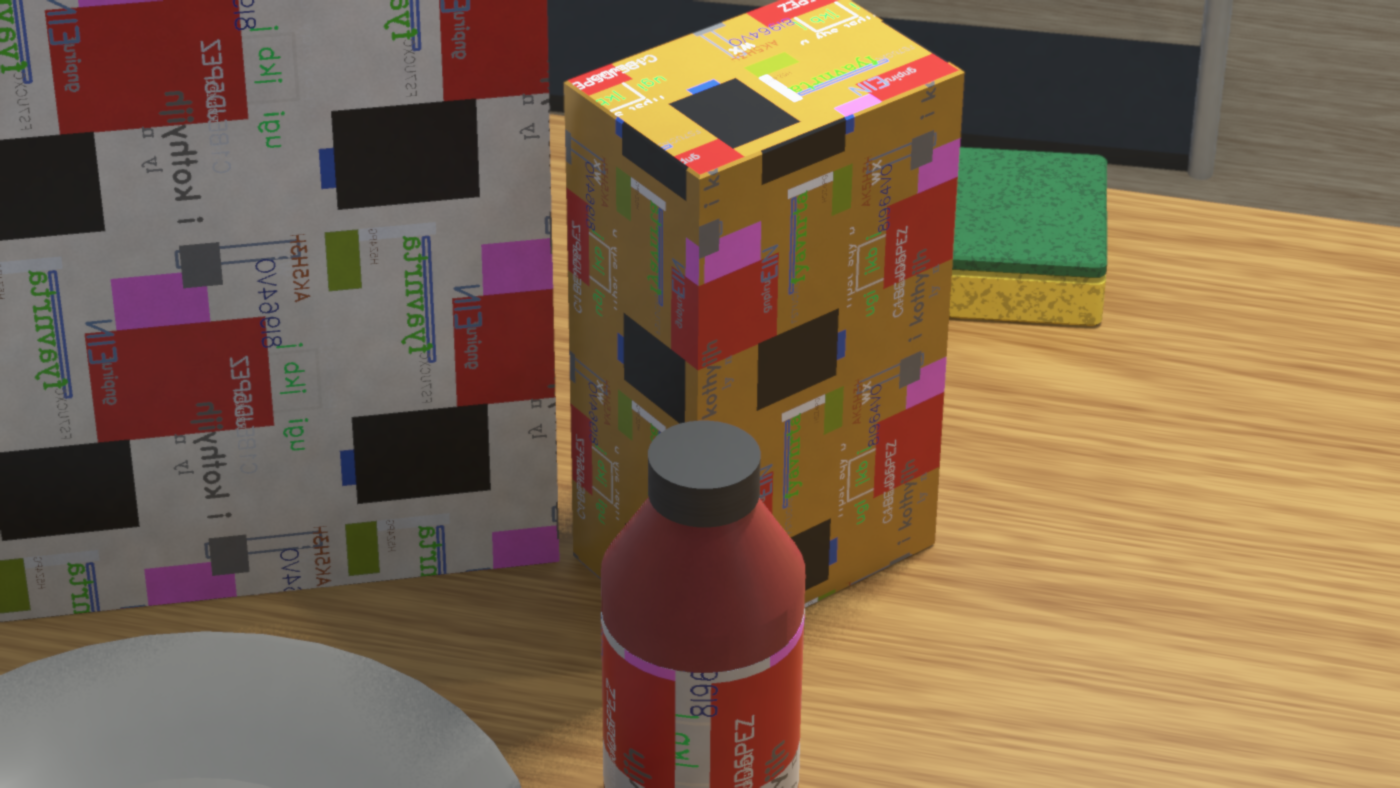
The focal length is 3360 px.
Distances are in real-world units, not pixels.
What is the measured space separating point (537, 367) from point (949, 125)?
0.479 ft

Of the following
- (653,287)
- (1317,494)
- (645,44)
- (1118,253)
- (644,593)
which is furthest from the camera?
(645,44)

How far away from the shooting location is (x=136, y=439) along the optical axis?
3.293 feet

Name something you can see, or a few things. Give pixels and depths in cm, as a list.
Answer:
- bottle (702,624): 89.3 cm

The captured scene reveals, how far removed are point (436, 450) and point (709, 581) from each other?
0.529 ft

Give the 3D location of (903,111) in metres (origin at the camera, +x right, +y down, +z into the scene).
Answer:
(0.058, -0.081, 0.958)

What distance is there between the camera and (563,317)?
3.841ft

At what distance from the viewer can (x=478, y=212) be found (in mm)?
978

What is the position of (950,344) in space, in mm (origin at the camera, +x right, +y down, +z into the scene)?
(86, -17, 1159)

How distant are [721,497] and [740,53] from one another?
6.09 inches

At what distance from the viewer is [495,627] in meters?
1.03

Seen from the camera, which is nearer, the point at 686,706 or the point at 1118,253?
the point at 686,706

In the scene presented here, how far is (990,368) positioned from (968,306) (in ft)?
0.10

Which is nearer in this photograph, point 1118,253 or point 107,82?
point 107,82

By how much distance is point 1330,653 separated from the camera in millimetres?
1028

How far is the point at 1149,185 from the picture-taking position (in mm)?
2752

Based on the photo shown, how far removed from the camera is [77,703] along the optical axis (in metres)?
0.98

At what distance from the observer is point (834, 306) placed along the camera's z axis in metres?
0.98
